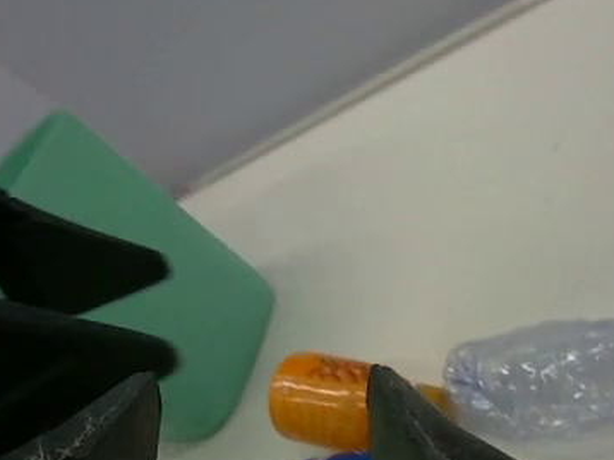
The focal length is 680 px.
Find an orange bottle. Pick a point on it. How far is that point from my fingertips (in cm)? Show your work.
Where the fingertips would meet: at (262, 386), depth ≈ 14.9 cm
Orange bottle: at (319, 388), depth ≈ 43.0 cm
Forward = object depth − fingertip depth = 43.0 − 14.9 = 28.1 cm
Right of the fingertips ≈ 2.6 cm
Down from the fingertips ≈ 3.8 cm
Straight-line distance = √(forward² + right² + down²) = √(28.1² + 2.6² + 3.8²) = 28.5 cm
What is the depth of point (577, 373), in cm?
33.5
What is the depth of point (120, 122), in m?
0.985
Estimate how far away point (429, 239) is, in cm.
54.0
